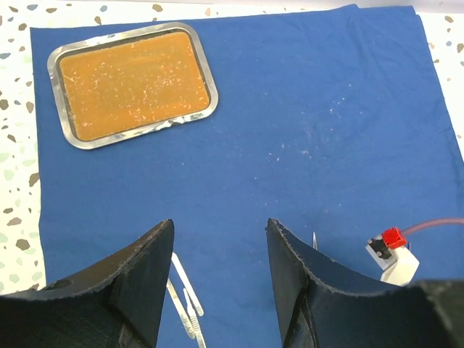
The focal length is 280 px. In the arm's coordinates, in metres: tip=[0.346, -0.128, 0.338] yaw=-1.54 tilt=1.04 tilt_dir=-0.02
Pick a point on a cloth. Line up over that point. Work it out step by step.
Cloth: pixel (328, 138)
Spot straight below the gripper: (211, 228)
Gap right in the picture ≈ 0.207 m
Gap up in the picture ≈ 0.162 m
Picture right, in the arm's axes = (cos(yaw), sin(yaw)) = (cos(-1.54), sin(-1.54)) = (0.031, -1.000)
Picture up, in the arm's axes = (-sin(yaw), cos(yaw)) = (1.000, 0.031)
Move = gap right * picture right + gap up * picture up = 0.207 * (0.031, -1.000) + 0.162 * (1.000, 0.031) = (0.168, -0.202) m
Goal = tip + move = (0.346, -0.128) + (0.168, -0.202) = (0.514, -0.330) m
Distance to move = sqrt(0.168^2 + (-0.202)^2) = 0.263 m
Already lined up (within 0.02 m)? 0.263 >= 0.02, so no
